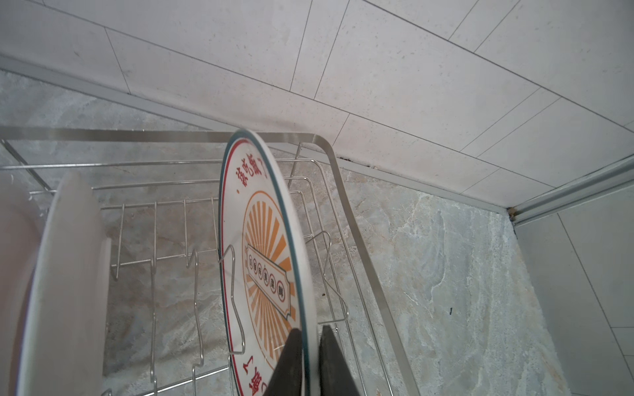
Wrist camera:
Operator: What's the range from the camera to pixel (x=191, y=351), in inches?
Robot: 9.0 inches
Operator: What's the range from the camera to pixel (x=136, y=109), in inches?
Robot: 12.6 inches
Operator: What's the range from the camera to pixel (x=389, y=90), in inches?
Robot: 12.3 inches
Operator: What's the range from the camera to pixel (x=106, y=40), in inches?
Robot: 11.3 inches
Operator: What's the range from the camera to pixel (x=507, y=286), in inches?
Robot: 15.6 inches
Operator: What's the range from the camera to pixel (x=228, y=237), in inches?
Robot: 8.1 inches
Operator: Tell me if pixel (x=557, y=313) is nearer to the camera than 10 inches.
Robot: no
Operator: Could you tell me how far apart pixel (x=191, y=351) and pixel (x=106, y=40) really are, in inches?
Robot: 14.8 inches
